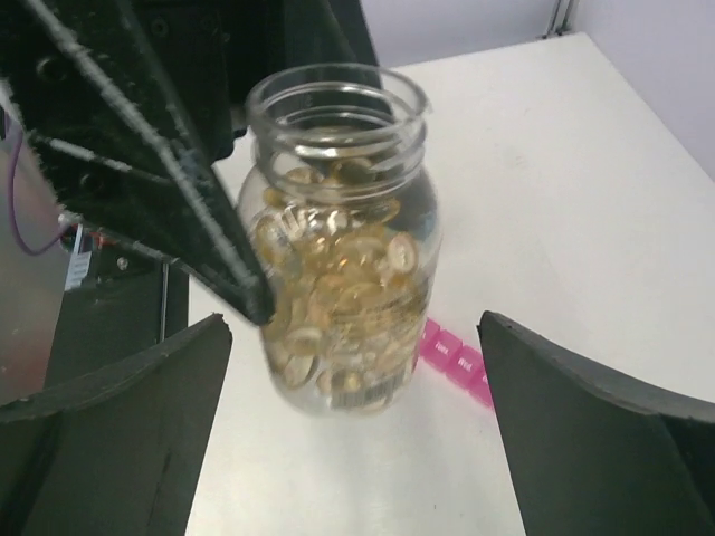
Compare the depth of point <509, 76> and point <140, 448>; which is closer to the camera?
point <140, 448>
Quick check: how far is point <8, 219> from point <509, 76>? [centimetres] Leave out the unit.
81.2
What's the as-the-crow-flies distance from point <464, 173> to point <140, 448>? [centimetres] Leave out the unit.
58.6
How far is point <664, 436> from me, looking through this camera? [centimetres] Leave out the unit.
6.1
